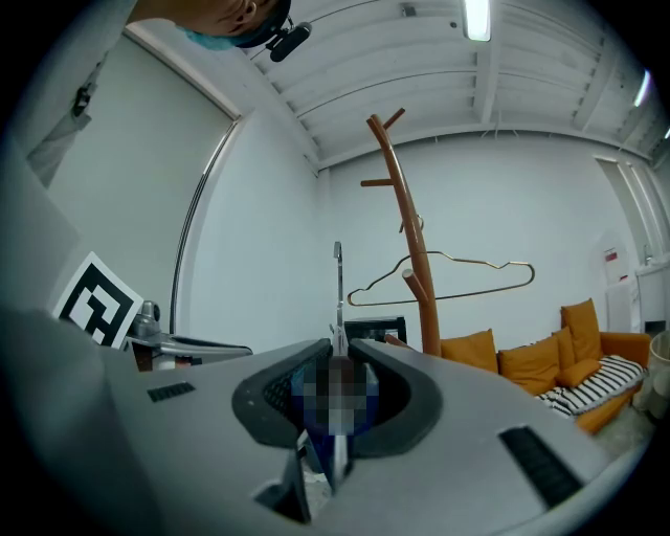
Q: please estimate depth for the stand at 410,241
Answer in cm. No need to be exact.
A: 30 cm
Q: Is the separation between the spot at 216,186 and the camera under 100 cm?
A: yes
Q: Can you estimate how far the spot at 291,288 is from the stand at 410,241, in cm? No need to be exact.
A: 92 cm
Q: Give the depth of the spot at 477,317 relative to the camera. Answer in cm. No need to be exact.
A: 89 cm
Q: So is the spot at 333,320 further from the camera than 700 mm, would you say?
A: yes
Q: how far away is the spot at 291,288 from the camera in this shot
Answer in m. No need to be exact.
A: 1.06 m
